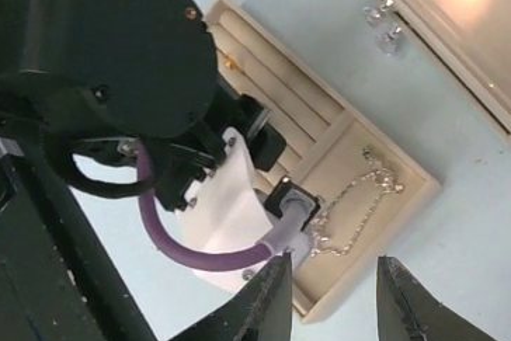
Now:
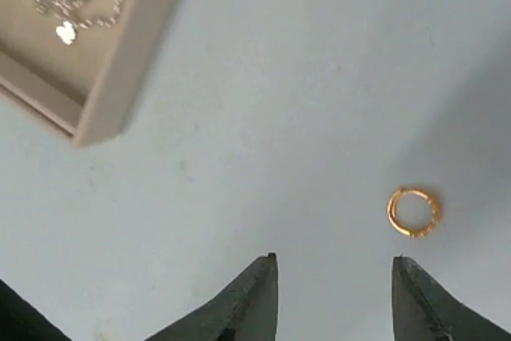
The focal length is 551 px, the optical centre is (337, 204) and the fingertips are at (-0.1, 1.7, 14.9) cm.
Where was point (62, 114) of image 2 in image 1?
[304, 307]
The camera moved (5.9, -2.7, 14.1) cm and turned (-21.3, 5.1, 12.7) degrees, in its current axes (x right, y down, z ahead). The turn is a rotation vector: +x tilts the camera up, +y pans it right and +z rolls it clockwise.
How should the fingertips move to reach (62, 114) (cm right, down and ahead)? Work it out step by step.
Match in image 1: (304, 307)
Lens distortion: small
With the camera's turn undone = (304, 307) rotated by (21.3, -5.1, -12.7) degrees = (255, 112)
Shift in x = 255 − 62 = 193 px
Pixels from centre = 255 − 337 = -82 px
Depth = (focal length × move right − pixels from centre × move ahead) ÷ shift = (551 × 5.9 − (-82) × 14.1) ÷ 193 = (3250.9 − (-1156.2)) ÷ 193 = 4407.1 ÷ 193 = 22.8 cm
Right of the camera = (x − centre x) × depth ÷ focal length = (62 − 337) × 22.8 ÷ 551 = -11.4 cm
Down from the camera = (y − centre y) × depth ÷ focal length = (114 − 204) × 22.8 ÷ 551 = -3.7 cm
Offset = (right, down, depth) − fingertips = (-11.4, -3.7, 22.8) − (-0.1, 1.7, 14.9) = (-11.3, -5.4, 7.9) cm
Between the fingers? no
